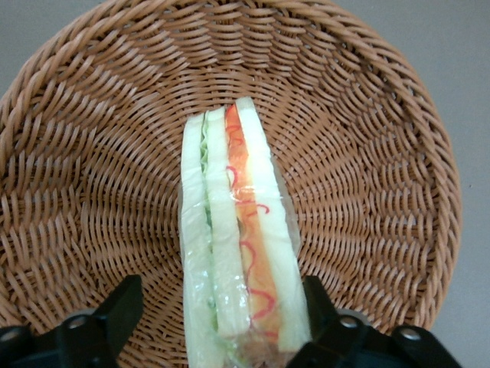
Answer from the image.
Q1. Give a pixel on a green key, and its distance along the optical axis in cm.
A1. I can't see the green key here.

